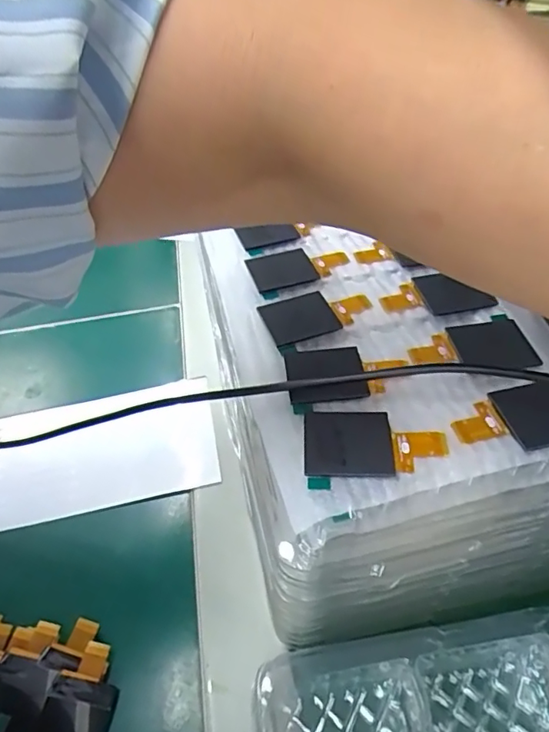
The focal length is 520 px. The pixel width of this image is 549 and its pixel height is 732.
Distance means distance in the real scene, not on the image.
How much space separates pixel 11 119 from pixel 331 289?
0.546ft

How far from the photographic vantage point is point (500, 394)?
20.8cm

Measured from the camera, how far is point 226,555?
0.269 metres

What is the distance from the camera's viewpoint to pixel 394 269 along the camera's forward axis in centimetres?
26.5

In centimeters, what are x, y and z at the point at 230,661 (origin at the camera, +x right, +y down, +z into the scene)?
(-2.0, 13.4, 23.6)

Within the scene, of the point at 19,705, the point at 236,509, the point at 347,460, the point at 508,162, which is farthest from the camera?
the point at 236,509

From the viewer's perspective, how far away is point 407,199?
0.131m

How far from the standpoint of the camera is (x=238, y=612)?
24.8cm

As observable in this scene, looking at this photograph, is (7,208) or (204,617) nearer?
(7,208)

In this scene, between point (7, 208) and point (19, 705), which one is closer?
point (7, 208)

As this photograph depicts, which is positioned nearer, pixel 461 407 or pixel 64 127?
pixel 64 127

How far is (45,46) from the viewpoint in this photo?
0.113m

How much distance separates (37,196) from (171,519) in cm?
28.9

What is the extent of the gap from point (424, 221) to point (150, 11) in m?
0.086

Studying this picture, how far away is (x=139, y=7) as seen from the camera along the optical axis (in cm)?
13.0

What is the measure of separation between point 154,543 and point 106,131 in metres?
0.303

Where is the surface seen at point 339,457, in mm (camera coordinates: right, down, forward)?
(24, 33, 189)

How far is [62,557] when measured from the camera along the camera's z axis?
1.158 feet

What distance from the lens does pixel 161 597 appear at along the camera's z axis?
0.354m

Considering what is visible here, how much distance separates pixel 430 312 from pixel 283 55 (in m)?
0.140

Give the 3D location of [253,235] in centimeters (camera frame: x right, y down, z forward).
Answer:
(-1.2, -7.2, 28.6)

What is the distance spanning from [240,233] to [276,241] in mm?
20

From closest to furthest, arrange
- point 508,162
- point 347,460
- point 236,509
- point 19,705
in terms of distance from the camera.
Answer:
point 508,162 → point 347,460 → point 19,705 → point 236,509
